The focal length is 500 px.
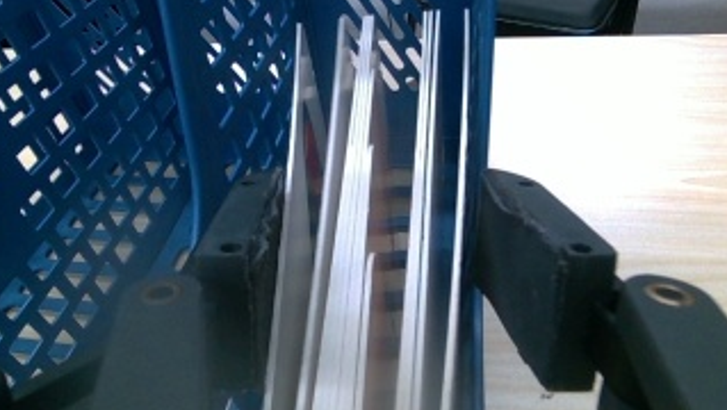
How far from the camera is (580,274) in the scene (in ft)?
0.23

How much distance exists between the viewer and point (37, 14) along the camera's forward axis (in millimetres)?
185

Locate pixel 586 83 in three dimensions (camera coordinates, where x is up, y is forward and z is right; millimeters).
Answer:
(88, 359, 160)

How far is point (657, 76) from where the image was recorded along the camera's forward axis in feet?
1.17

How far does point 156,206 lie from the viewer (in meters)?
0.28

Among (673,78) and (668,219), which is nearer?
(668,219)

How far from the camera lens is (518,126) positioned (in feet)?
1.09

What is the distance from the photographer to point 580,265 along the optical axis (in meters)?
0.07

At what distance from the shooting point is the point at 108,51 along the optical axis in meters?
0.23

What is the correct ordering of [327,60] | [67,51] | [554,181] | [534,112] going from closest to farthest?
1. [67,51]
2. [327,60]
3. [554,181]
4. [534,112]

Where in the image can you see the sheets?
[352,247]

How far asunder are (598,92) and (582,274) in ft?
1.06

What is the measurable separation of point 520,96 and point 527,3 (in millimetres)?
722

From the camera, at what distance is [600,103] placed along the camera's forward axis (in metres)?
0.34

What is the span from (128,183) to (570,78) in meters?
0.31

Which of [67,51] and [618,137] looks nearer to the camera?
[67,51]

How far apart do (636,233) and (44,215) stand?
0.917ft

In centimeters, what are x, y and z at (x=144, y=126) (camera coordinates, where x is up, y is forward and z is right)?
(4.3, 26.0, -11.9)
